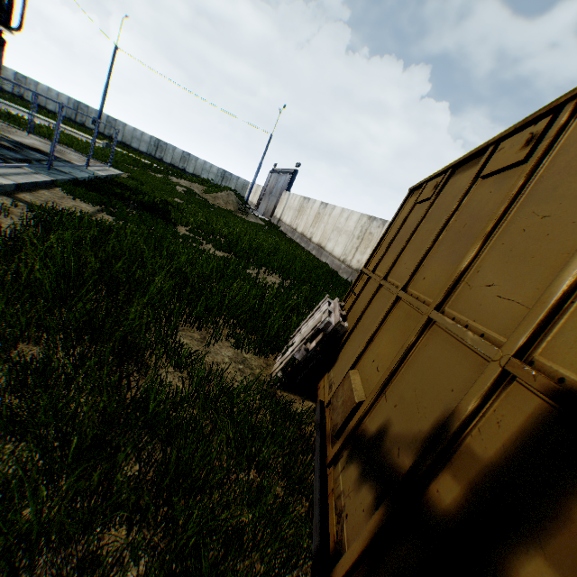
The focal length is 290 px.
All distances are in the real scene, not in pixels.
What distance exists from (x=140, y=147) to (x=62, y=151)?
36305 mm

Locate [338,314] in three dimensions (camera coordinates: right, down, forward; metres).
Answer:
(0.74, 0.38, 4.26)

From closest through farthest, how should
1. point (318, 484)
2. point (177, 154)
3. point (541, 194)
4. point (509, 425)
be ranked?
point (509, 425)
point (541, 194)
point (318, 484)
point (177, 154)

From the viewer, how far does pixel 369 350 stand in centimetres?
298

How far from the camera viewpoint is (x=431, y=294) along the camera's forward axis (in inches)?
91.7

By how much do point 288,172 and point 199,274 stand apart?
93.5 ft

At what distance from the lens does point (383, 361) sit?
8.20 feet

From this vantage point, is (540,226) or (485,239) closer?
(540,226)

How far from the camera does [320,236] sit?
20172mm

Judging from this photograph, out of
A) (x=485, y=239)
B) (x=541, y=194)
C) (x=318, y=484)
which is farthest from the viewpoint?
(x=318, y=484)

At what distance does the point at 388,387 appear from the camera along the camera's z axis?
7.18 ft

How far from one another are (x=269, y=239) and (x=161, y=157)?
40976 mm

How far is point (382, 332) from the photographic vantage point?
2891 mm

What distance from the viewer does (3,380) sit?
2572 mm

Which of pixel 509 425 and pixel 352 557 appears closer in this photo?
pixel 509 425

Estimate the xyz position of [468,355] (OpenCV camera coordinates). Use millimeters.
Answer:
(962, 359, 1543)

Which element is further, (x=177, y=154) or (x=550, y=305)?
(x=177, y=154)

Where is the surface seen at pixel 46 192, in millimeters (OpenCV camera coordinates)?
(-6765, -2683, 8062)

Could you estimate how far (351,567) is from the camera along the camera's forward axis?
1.47 meters

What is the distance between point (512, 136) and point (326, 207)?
18875 millimetres

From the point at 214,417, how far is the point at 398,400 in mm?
1883

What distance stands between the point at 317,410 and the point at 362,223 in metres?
14.3

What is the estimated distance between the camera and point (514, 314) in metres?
1.39
